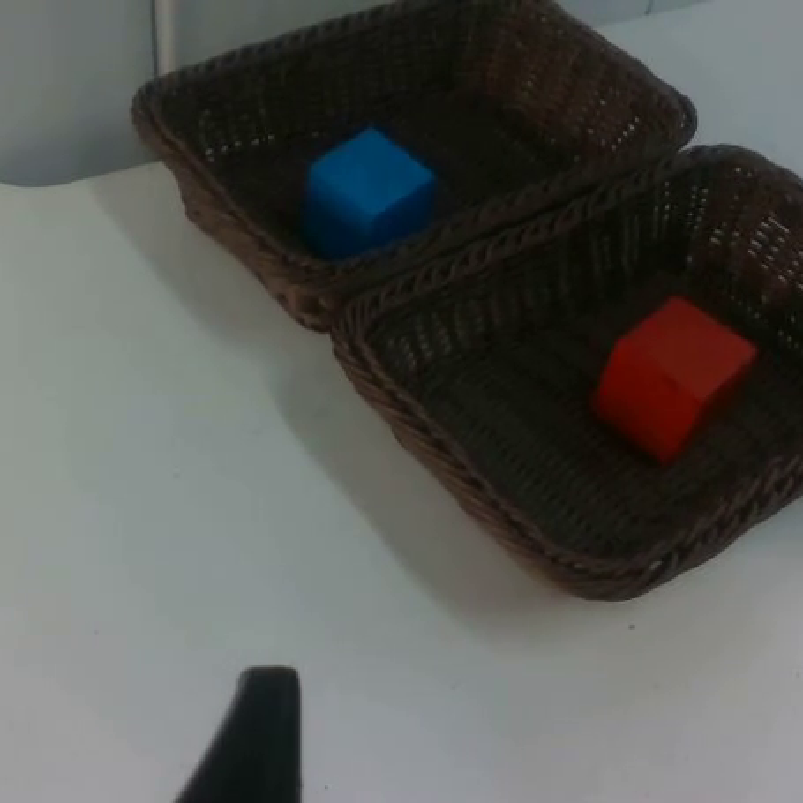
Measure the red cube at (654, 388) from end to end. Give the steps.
Real size ~ 6.9 cm
Endpoints: (621, 431), (712, 316)
Size in pixels = sqrt((712 - 621)**2 + (431 - 316)**2) = 147 px
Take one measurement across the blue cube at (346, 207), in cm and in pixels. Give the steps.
Real size ~ 7.6 cm
Endpoints: (302, 232), (423, 164)
Size in pixels = sqrt((423 - 302)**2 + (232 - 164)**2) = 139 px
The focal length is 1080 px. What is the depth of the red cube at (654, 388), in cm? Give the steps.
Depth = focal length * real size / size in pixels = 1080 * 6.9 / 147 = 50.7 cm
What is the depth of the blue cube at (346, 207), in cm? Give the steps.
Depth = focal length * real size / size in pixels = 1080 * 7.6 / 139 = 59.1 cm
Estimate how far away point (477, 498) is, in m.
0.455
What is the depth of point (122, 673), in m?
0.463
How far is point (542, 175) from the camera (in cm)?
67.3
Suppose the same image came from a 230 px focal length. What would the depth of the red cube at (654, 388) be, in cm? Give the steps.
Depth = focal length * real size / size in pixels = 230 * 6.9 / 147 = 10.8 cm
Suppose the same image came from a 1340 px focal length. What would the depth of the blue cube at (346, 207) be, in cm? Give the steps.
Depth = focal length * real size / size in pixels = 1340 * 7.6 / 139 = 73.3 cm
